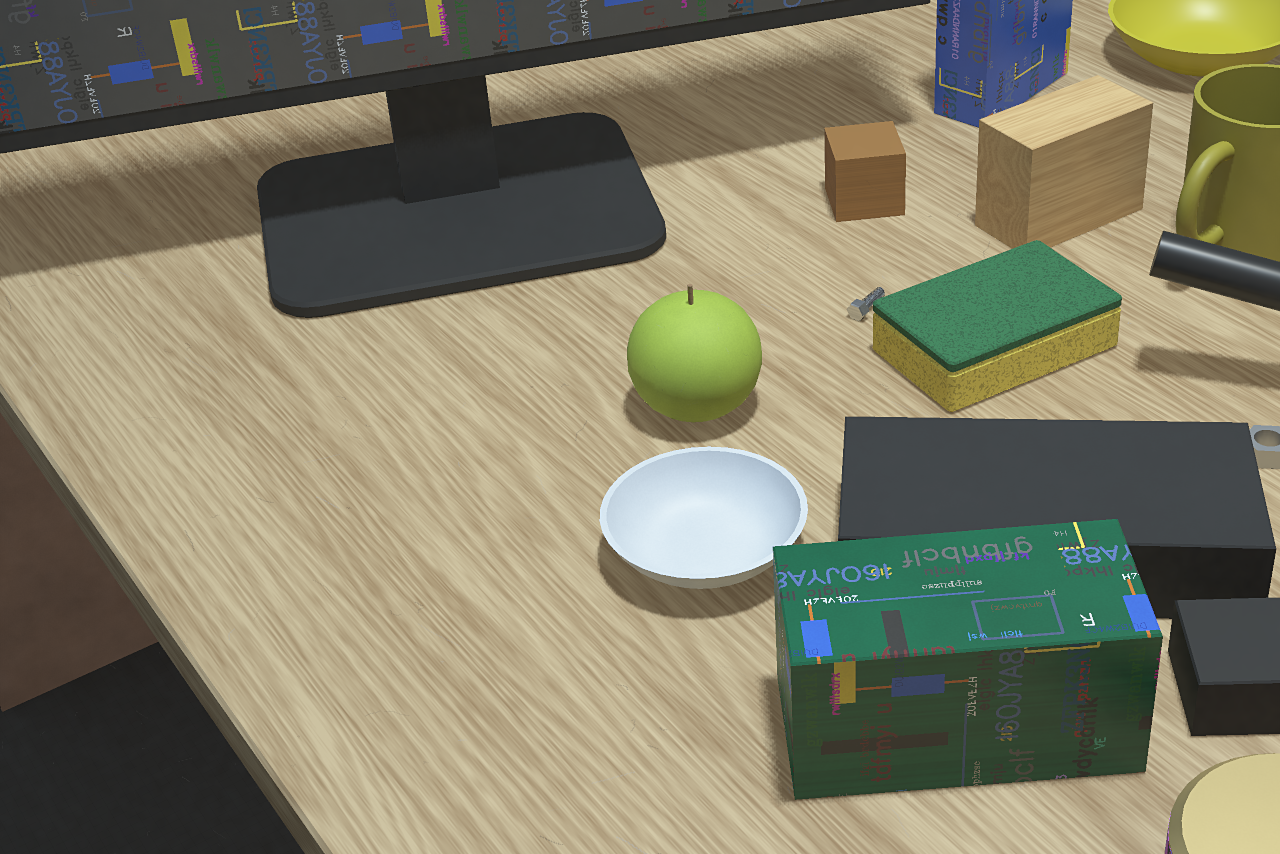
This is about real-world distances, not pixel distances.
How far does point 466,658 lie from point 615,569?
81 millimetres

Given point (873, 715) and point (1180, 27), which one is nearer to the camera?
point (873, 715)

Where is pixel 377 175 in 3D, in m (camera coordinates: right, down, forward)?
(-0.155, -0.148, 1.116)

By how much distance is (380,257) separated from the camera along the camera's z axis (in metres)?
1.041

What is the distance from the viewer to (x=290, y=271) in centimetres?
103.5

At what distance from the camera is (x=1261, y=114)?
1002 millimetres

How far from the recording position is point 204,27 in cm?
99.1

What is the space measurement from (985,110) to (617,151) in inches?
8.63

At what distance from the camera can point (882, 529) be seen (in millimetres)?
779

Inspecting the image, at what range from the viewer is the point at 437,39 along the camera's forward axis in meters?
1.023

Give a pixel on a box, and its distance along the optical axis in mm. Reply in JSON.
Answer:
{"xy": [1070, 475], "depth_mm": 798}

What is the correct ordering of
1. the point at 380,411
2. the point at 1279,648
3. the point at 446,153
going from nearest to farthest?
the point at 1279,648 → the point at 380,411 → the point at 446,153

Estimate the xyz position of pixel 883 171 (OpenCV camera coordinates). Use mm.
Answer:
(134, -140, 1040)

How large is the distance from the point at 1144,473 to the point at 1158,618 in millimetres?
61

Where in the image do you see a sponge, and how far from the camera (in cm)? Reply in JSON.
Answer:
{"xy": [995, 324], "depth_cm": 91.1}

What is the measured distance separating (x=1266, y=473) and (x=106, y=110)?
2.015 ft

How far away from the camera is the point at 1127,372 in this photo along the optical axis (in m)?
0.923

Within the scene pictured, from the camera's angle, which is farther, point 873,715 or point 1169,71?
point 1169,71

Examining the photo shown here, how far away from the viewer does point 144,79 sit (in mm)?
1000
